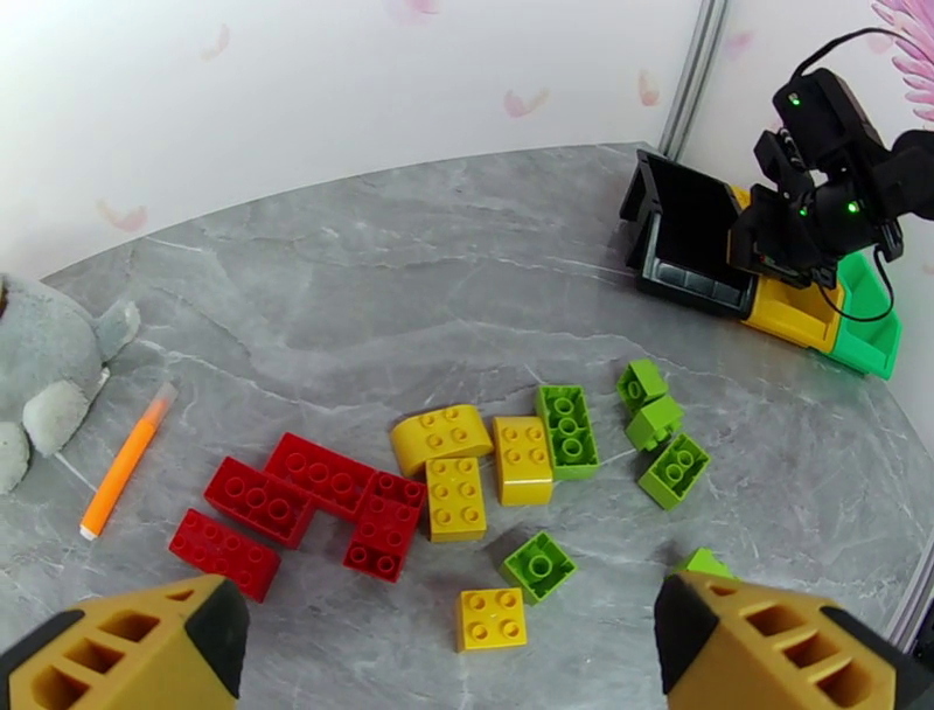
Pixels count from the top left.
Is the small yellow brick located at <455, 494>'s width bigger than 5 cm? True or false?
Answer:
False
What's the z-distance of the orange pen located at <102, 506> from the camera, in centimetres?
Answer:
25.3
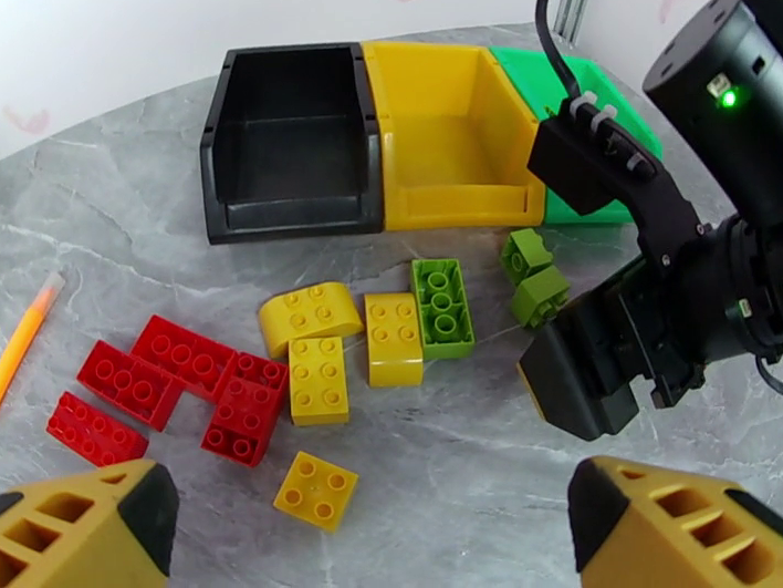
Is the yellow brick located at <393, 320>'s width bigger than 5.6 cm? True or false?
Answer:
False
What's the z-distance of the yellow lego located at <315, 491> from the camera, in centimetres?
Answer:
19.9
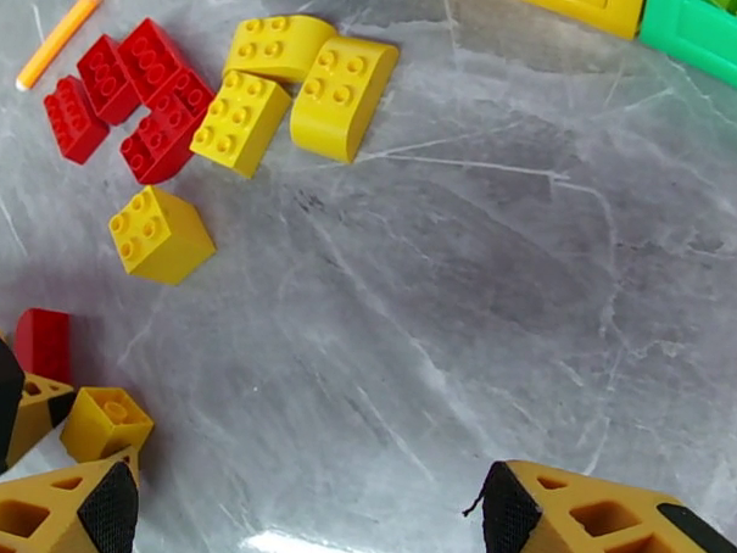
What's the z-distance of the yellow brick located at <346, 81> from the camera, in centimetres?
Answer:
22.9
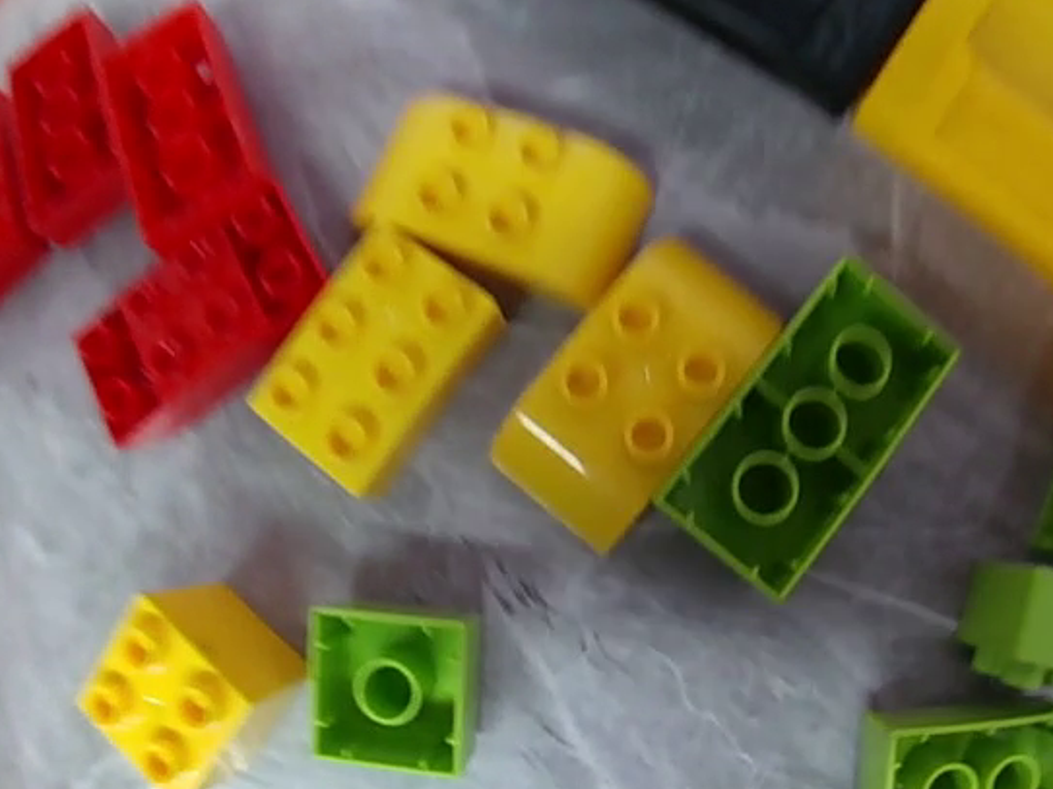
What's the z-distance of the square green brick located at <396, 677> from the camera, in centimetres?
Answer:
15.9
